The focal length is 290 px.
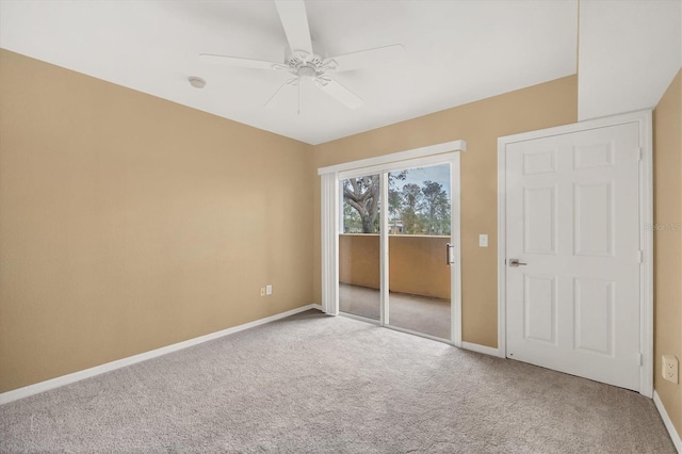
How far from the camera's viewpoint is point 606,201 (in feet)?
7.48

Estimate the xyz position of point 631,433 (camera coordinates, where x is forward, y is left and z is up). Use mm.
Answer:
(1758, -1784, -1267)

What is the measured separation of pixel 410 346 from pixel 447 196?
169 centimetres

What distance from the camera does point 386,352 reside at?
2939 mm

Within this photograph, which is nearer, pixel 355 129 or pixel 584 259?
pixel 584 259

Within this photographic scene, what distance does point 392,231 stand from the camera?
3.68 m

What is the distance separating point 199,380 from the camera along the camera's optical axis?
2.40m

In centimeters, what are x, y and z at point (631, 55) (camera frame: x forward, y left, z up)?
(151, -153, 90)

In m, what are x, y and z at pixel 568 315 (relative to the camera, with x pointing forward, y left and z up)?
(2.45, -1.95, -0.76)

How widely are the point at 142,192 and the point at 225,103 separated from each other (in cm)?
123

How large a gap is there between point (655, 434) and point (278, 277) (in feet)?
11.9

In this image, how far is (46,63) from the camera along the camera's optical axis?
228 centimetres

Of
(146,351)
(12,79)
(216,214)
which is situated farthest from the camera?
(216,214)

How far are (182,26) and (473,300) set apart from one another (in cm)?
337

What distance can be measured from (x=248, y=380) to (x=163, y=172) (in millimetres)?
2188

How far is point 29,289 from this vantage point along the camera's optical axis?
7.21 feet

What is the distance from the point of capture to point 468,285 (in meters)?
3.00

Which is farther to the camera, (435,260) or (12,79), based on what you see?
(435,260)

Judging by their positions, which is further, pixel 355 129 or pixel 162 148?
pixel 355 129

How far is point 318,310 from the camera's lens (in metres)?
4.38

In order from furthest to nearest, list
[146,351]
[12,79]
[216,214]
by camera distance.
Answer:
[216,214], [146,351], [12,79]

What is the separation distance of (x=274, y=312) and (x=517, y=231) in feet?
10.1

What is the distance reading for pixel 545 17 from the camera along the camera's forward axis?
1.78m
